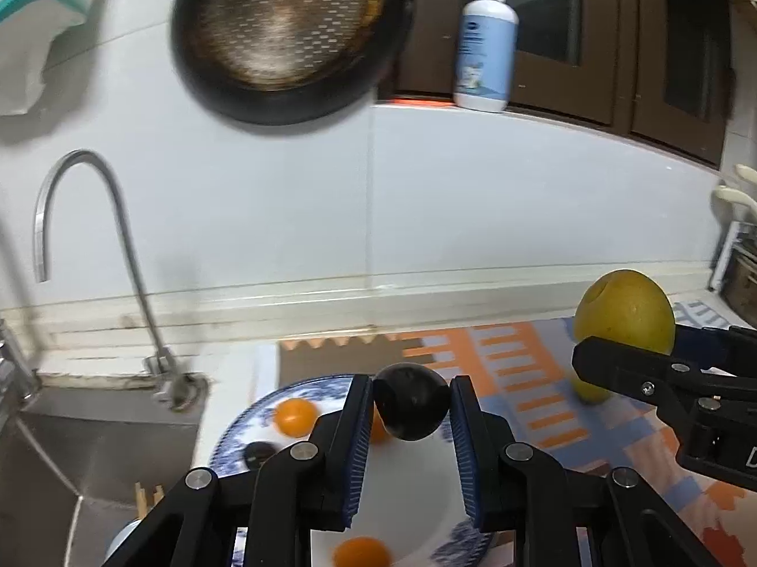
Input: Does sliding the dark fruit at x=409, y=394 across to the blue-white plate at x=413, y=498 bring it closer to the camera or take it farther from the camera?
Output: farther
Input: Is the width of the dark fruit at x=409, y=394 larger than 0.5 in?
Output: Yes.
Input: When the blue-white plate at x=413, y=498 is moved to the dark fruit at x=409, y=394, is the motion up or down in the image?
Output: up
